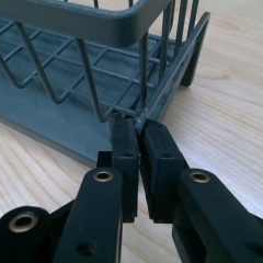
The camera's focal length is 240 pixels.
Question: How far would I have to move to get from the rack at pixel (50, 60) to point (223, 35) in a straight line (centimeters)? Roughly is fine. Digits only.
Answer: 15

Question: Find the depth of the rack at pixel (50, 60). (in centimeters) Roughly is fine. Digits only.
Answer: 17

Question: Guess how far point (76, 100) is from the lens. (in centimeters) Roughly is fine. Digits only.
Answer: 16

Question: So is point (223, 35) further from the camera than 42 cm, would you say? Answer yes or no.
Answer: no

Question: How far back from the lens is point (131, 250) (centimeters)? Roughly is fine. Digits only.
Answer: 13

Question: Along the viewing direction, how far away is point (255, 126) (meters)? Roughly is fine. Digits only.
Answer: 0.16

